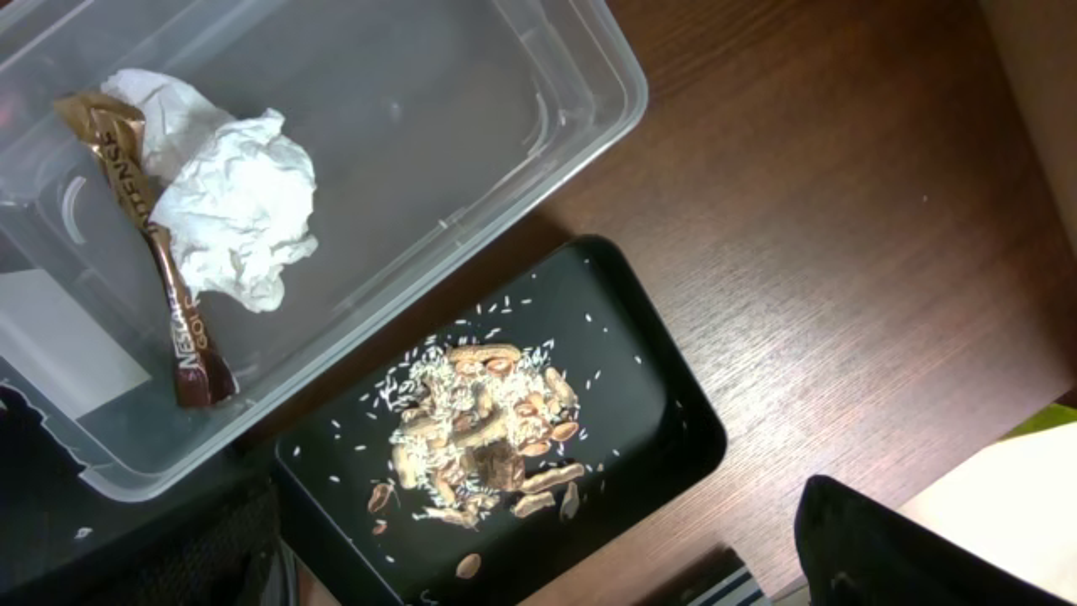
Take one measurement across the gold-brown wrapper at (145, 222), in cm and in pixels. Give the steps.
Actual size ≈ 17.3 cm
Edge pixels: (91, 93), (221, 402)
Size in the image = √((221 - 91)² + (402 - 93)²) = 335 px
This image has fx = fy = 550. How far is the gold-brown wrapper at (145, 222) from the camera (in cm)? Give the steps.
Depth = focal length · actual size / size in the image = 550 · 17.3 / 335 = 28.4 cm
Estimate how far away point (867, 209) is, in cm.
40.5
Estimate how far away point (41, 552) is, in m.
0.346
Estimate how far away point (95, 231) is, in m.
0.321
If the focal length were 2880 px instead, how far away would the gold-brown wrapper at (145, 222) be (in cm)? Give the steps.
Depth = focal length · actual size / size in the image = 2880 · 17.3 / 335 = 148.7 cm
